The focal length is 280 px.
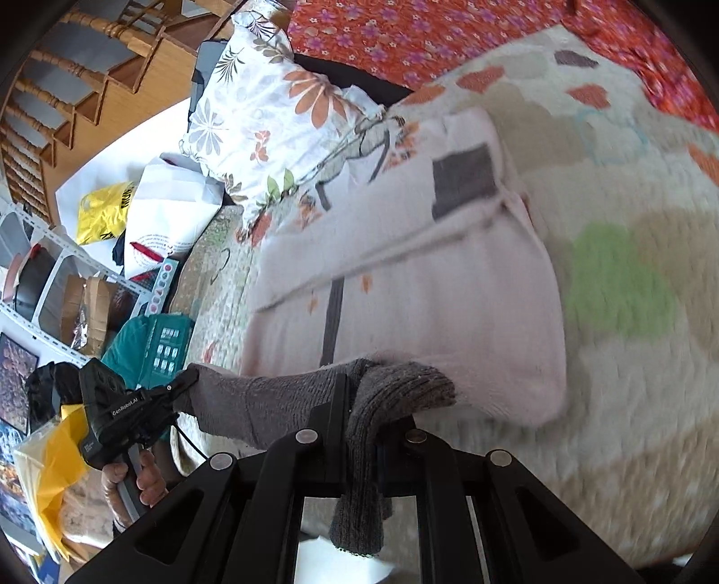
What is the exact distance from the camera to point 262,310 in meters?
0.408

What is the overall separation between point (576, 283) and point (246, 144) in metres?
0.645

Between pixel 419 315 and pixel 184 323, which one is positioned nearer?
pixel 419 315

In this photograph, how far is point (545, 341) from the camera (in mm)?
146

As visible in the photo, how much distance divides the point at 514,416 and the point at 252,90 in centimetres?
64.3

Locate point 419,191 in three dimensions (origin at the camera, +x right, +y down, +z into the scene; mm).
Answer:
(67, -123, 263)

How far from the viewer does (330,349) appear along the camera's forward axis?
272 millimetres

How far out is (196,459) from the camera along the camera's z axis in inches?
18.39

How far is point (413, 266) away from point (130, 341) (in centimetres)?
89.9

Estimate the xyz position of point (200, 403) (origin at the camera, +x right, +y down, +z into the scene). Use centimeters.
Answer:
(-16.7, 10.2, 25.3)

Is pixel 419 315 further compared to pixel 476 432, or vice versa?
pixel 419 315

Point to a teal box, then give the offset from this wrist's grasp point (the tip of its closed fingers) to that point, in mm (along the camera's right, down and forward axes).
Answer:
(157, 346), offset (-561, 68, 504)

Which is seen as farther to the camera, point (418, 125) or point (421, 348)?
point (418, 125)

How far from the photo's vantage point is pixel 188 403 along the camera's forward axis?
0.263 m

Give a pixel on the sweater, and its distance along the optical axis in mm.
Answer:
(427, 279), 229 mm

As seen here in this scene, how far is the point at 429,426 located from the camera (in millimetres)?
176

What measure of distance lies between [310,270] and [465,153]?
0.239m

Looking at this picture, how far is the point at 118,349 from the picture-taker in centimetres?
65.4

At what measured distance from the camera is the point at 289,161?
1.654ft
